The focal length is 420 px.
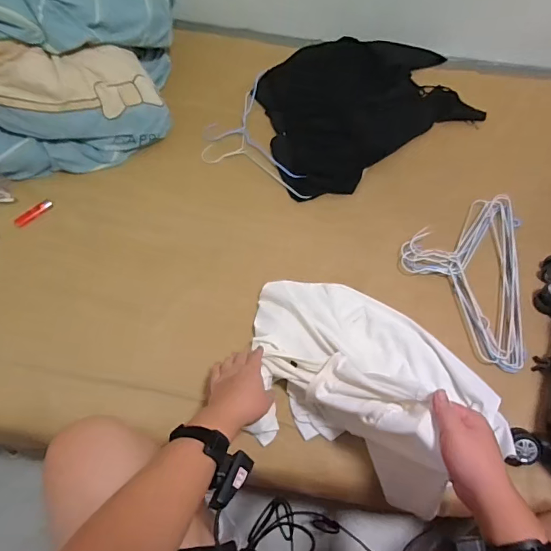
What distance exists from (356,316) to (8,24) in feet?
2.90

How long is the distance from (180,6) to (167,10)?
9.41 inches

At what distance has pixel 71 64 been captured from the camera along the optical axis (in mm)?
937

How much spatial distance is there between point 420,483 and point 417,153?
733 mm

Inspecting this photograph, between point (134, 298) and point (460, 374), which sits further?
point (134, 298)

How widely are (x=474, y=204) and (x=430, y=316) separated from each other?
306mm

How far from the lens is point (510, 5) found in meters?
1.07

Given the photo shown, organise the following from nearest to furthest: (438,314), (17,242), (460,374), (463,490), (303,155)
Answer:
(463,490) < (460,374) < (438,314) < (17,242) < (303,155)

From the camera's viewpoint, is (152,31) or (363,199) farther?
(152,31)

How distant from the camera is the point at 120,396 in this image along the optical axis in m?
0.79

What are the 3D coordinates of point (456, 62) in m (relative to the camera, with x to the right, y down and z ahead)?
(0.505, -0.585, 1.138)

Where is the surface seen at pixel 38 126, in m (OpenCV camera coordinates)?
(-0.492, -0.309, 0.940)

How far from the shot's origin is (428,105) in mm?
1052

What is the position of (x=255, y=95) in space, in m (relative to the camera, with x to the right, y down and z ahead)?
(-0.044, -0.456, 1.095)

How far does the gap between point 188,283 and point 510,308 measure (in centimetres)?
63.3

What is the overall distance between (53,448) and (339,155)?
80.6 centimetres

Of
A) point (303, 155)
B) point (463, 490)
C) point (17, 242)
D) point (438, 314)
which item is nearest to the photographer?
point (463, 490)

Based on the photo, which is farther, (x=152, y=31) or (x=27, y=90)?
(x=152, y=31)

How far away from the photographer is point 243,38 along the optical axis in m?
1.26

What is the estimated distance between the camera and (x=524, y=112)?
101.0 centimetres

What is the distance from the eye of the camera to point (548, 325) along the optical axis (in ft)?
2.46

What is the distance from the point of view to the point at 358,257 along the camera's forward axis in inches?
33.82

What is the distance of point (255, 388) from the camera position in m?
0.61
